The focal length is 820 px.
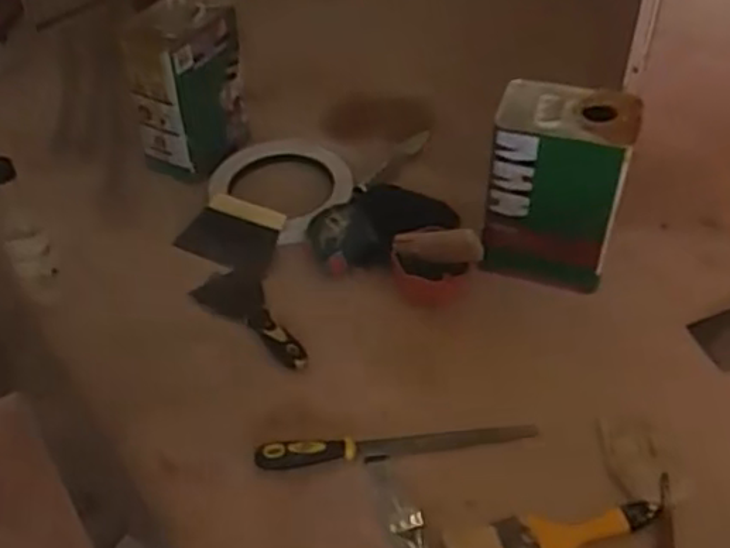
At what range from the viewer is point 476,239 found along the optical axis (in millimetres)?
1032

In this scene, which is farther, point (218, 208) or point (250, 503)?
point (218, 208)

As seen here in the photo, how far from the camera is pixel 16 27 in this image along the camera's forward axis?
149.0 cm

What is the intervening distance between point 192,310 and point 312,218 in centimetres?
20.6

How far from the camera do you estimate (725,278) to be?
106.7 cm

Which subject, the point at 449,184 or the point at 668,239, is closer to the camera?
the point at 668,239

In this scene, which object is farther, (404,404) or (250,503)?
(404,404)

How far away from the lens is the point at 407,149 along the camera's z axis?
1315 millimetres

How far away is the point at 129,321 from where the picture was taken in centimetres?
110.0

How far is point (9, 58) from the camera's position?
1.504m

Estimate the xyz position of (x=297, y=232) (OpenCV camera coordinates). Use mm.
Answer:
(-94, -58, 1137)

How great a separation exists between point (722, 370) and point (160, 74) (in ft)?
2.653

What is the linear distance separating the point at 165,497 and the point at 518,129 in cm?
56.2

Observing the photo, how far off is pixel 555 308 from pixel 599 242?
9.6 centimetres

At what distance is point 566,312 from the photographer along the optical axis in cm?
101.3

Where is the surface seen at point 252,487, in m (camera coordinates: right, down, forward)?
(-0.117, 0.222, 0.849)

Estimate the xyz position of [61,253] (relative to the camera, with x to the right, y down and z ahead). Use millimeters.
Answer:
(-429, -29, 1149)

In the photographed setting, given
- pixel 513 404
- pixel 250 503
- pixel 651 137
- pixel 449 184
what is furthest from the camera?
pixel 449 184

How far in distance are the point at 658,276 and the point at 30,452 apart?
0.866 metres

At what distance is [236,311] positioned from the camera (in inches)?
41.50

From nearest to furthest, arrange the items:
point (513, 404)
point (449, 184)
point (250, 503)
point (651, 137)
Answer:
point (250, 503) → point (513, 404) → point (651, 137) → point (449, 184)

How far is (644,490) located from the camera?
0.837 meters

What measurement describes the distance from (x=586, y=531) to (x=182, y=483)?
414 mm
